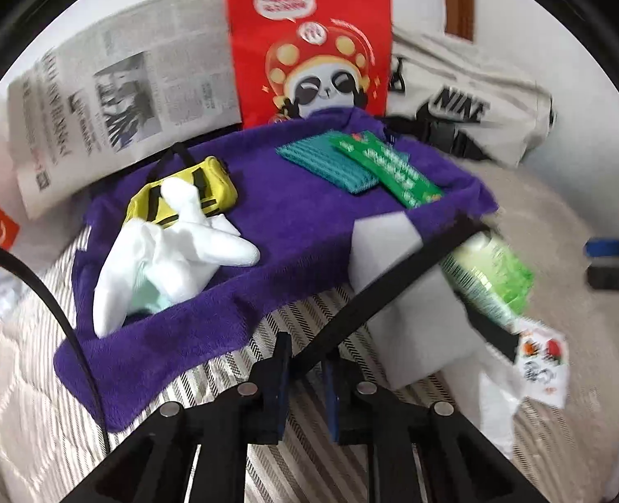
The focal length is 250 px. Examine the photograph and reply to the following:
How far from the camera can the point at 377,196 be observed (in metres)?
0.22

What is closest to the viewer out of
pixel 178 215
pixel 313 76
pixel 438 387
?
pixel 438 387

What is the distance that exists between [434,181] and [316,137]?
144 mm

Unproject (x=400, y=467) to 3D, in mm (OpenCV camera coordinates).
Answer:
(23, 51, 41)

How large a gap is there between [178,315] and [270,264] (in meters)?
0.05

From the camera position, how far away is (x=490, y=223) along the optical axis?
21.1 centimetres

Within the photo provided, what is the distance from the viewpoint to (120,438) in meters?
0.09

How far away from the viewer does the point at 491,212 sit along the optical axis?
0.727 feet

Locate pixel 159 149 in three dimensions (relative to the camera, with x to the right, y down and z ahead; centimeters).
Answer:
(-16.6, -11.8, 23.1)

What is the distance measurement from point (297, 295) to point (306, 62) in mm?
281

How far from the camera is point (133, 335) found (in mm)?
101

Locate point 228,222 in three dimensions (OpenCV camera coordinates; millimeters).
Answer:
(-62, -23, 188)

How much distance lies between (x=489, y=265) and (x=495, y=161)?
0.31 meters

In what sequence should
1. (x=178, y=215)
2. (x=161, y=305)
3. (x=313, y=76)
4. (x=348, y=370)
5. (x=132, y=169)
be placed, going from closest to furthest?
(x=348, y=370) → (x=161, y=305) → (x=178, y=215) → (x=132, y=169) → (x=313, y=76)

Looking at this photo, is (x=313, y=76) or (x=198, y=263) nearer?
(x=198, y=263)

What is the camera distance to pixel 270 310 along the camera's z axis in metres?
0.14

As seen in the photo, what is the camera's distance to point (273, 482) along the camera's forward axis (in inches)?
3.31

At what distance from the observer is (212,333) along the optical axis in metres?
0.12

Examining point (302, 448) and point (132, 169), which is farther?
point (132, 169)

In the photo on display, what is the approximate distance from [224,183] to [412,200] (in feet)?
0.52

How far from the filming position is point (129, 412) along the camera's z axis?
0.322 feet

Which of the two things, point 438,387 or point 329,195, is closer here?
point 438,387

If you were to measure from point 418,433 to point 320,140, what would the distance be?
0.28 m
